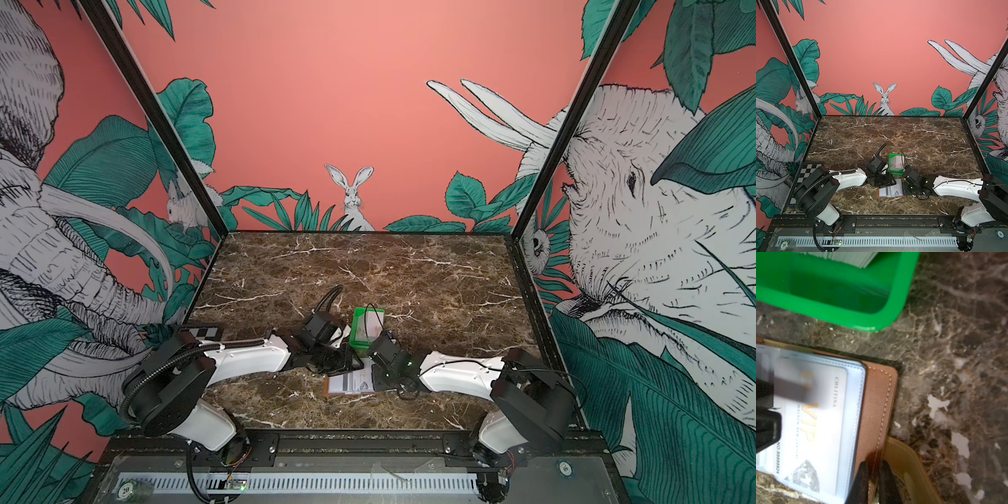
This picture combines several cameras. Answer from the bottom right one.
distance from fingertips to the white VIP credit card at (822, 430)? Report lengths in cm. 3.9
